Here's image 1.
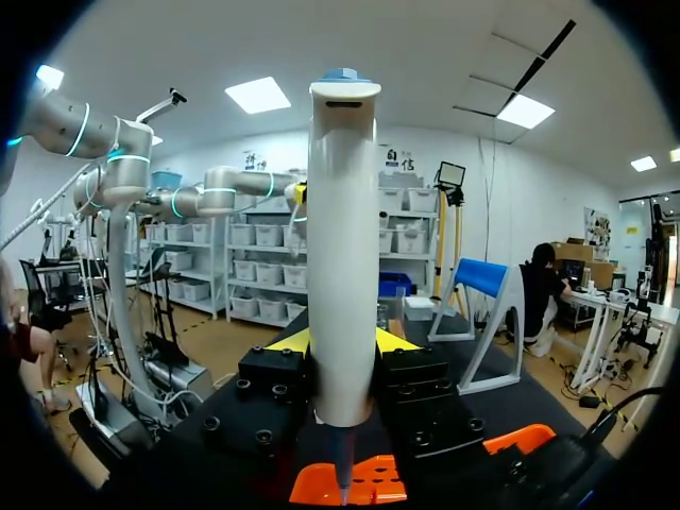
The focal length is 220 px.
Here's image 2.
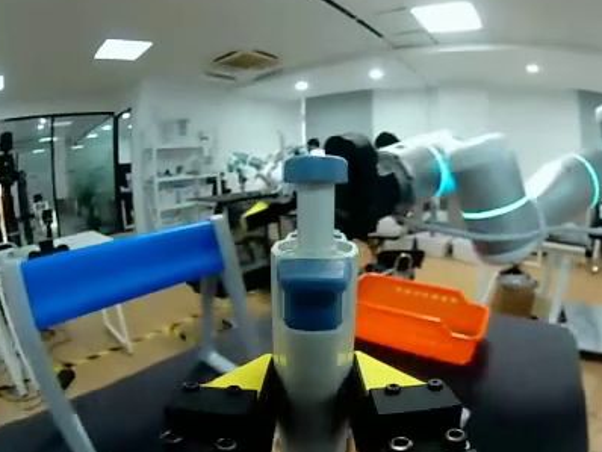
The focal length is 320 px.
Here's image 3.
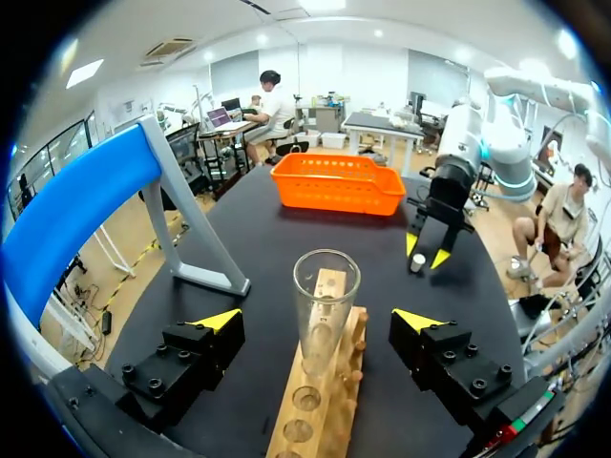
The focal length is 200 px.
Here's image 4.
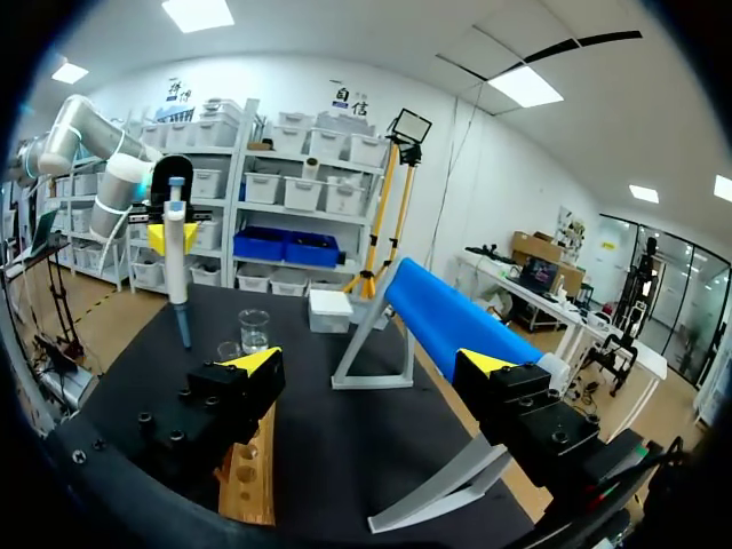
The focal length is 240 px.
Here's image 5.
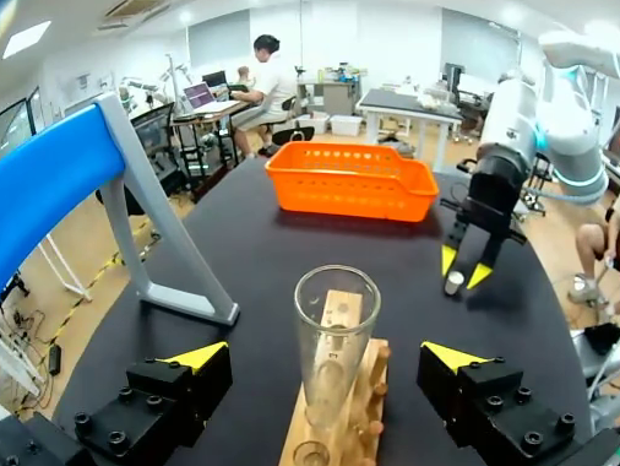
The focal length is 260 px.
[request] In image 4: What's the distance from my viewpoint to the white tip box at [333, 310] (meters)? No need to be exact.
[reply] 0.6
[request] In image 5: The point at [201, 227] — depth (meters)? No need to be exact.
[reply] 0.5
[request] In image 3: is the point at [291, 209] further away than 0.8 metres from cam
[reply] No.
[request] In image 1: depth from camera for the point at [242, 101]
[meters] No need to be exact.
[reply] 2.0
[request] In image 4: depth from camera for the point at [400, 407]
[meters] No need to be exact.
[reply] 0.4
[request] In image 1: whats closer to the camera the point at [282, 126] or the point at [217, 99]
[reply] point at [217, 99]
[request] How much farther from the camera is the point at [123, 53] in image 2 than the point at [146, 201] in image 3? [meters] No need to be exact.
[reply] 2.8
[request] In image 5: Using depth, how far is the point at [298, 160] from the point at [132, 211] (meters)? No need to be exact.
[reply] 1.2
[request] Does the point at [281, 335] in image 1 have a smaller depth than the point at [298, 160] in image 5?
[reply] No.
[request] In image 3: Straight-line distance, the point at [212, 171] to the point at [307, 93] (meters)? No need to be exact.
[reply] 3.5
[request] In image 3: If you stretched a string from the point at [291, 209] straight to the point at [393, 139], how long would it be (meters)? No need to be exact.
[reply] 2.4
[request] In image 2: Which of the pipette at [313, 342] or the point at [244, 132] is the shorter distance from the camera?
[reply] pipette at [313, 342]
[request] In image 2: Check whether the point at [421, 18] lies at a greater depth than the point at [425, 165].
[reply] Yes.
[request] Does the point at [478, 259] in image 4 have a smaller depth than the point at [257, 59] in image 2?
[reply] Yes.
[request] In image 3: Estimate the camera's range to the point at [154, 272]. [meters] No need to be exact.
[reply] 1.3
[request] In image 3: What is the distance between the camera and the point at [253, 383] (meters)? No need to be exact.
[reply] 0.2
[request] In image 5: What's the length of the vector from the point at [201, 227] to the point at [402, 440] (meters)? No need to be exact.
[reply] 0.4
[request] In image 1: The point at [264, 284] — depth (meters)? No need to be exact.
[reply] 2.3
